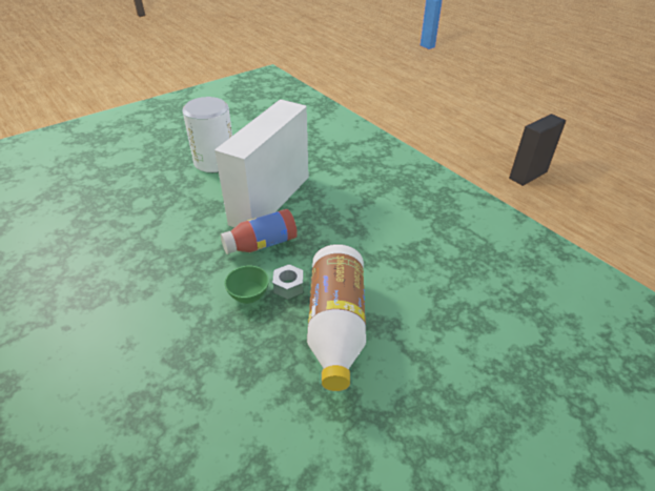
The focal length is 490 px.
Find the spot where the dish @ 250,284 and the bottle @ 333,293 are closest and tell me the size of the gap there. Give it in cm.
6

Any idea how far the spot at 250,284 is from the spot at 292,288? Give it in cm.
6

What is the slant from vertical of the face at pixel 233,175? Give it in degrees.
0

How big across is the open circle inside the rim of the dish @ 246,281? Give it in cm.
5

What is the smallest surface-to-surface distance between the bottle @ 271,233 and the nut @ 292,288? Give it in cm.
5

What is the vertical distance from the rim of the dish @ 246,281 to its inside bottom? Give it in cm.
2

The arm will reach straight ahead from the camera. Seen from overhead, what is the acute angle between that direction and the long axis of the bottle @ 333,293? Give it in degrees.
2

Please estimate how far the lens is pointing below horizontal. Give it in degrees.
42

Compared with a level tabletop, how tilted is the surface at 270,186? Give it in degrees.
90

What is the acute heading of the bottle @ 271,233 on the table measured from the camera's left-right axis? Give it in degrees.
27

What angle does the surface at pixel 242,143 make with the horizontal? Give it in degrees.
0

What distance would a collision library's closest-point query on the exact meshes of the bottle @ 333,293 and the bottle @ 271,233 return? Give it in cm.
8

